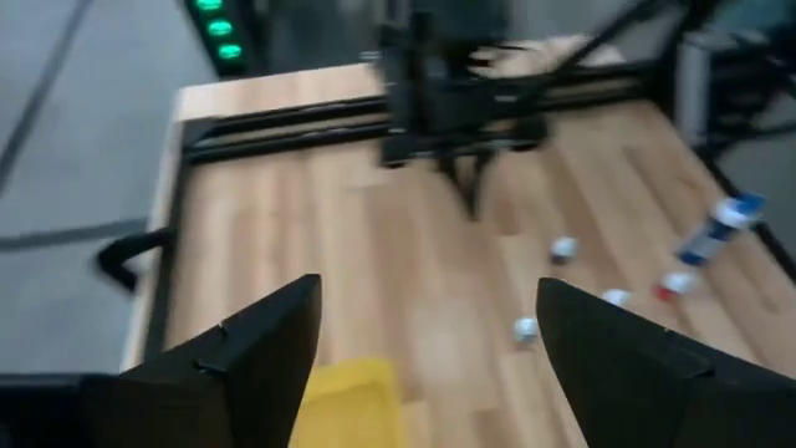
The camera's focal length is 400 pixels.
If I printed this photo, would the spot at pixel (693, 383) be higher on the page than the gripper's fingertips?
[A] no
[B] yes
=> A
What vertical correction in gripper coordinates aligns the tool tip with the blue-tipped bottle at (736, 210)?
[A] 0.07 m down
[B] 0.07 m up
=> A
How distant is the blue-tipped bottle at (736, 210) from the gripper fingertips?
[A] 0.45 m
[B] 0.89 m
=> A
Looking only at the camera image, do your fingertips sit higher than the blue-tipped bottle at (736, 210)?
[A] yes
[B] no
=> B
